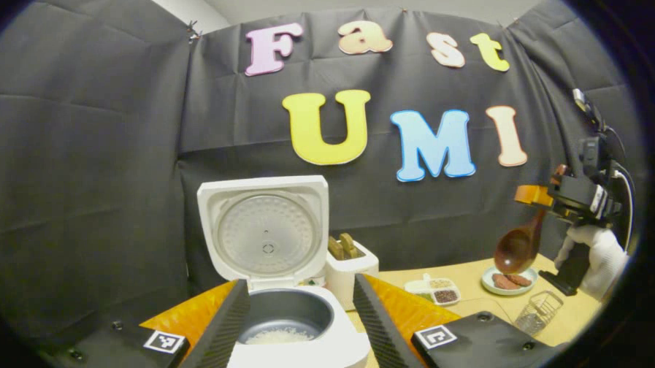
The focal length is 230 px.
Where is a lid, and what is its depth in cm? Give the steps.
Location: (266, 212)
Edge pixels: (205, 237), (328, 228)
Span in pixels = √((328 − 205)² + (237 − 228)²) = 123 px
Physical span ≈ 25.8 cm
Depth = focal length × physical span / span in pixels = 230 × 25.8 / 123 = 48.2 cm
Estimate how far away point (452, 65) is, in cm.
79.9
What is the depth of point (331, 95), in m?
0.937
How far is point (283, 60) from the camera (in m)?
0.998
